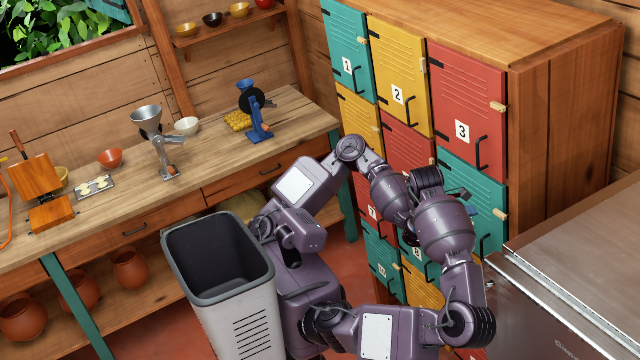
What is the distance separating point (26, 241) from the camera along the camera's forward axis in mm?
2863

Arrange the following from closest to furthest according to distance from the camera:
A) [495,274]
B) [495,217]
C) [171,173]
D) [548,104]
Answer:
[495,274] → [548,104] → [495,217] → [171,173]

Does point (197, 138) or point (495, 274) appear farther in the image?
point (197, 138)

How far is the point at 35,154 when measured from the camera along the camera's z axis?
10.874 feet

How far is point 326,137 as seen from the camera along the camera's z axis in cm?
328.1

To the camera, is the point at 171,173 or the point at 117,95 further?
the point at 117,95

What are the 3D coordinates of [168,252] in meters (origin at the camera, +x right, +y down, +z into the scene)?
(-0.393, 0.188, 1.567)

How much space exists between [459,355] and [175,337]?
1639 mm

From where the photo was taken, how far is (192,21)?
3401 millimetres

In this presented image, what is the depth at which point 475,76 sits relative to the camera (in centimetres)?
161.2

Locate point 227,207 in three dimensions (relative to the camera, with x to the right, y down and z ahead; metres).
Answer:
(-0.530, 0.157, 3.456)

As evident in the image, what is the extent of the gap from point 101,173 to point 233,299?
2.109 metres

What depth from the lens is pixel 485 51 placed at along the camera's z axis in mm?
1589

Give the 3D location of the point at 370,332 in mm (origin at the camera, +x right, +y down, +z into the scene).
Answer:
(117, 353, 1396)

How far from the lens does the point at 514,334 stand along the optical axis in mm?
1411

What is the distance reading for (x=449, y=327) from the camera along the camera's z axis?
4.094 ft

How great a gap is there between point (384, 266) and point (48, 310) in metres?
1.941

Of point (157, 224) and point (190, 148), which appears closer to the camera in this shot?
point (157, 224)

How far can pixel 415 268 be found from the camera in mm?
2536

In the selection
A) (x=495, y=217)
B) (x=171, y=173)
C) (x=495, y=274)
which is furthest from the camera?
(x=171, y=173)

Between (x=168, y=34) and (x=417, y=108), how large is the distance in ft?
6.018

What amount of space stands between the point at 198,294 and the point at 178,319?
1846 mm

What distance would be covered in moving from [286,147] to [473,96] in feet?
5.346
